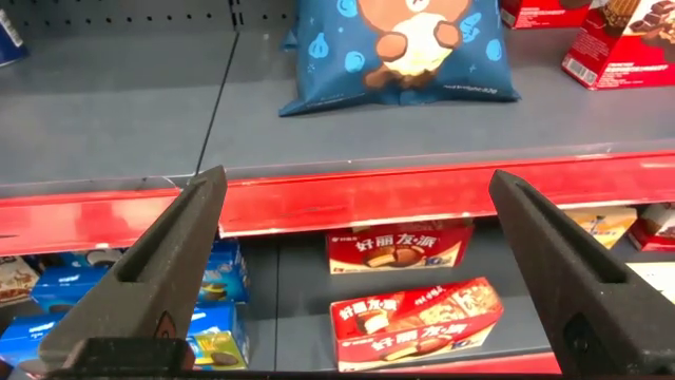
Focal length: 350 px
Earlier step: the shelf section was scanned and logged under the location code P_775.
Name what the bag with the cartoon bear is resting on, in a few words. The upper grey shelf
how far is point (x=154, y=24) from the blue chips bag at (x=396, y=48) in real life about 34.8 centimetres
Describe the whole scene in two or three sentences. A two-finger gripper is facing grey store shelves with red front edges. A blue bag with a cartoon bear sits on the upper shelf, with red boxes off to the right. The lower shelf holds red and blue snack boxes, with empty space between them.
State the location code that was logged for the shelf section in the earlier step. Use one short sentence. The shelf section was logged under the code P_775.
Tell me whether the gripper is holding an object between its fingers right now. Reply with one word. No
